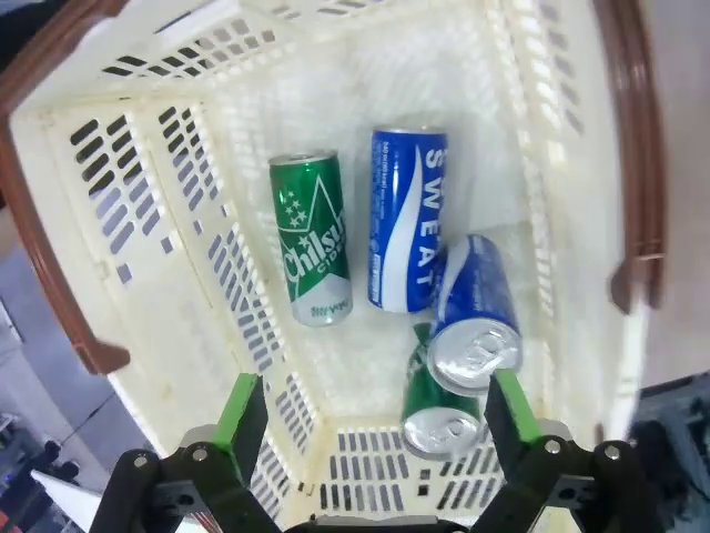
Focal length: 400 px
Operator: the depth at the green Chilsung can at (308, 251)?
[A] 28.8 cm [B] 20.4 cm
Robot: A
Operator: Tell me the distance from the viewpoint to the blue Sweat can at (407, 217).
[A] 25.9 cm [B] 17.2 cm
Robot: A
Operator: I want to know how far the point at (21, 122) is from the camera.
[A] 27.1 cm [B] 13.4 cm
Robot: B
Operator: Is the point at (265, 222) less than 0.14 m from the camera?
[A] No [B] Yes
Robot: A
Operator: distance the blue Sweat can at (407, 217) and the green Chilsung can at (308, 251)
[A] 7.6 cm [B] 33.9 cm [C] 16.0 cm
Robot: A
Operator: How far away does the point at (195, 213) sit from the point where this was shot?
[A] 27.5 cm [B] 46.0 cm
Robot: A
